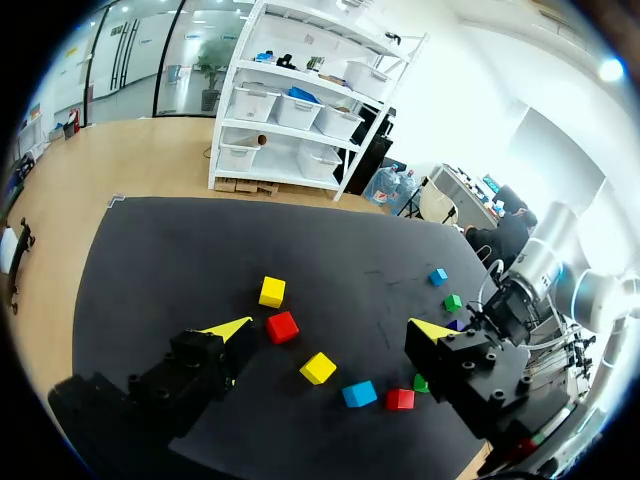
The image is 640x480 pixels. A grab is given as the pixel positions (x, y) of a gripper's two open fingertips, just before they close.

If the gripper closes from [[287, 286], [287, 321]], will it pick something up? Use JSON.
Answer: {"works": false, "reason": "slips"}

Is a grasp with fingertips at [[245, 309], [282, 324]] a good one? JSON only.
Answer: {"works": false, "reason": "misses"}

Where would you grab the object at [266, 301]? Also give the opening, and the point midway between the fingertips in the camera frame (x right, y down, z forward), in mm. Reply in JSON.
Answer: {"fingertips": [[253, 291], [287, 300]], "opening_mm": 50, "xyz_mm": [-84, 73, 285]}

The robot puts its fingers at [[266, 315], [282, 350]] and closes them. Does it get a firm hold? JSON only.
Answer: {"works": true}

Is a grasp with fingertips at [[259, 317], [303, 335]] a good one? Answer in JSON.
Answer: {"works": true}

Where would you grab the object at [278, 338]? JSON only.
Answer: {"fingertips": [[274, 313], [286, 348]]}

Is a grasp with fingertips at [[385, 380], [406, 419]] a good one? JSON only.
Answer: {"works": true}

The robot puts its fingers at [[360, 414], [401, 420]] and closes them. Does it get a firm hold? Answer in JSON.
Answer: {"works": false, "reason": "misses"}

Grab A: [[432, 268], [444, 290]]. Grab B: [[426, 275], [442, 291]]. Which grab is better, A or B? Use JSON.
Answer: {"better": "A", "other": "slips"}

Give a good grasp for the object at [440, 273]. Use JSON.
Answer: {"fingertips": [[429, 270], [442, 287]]}

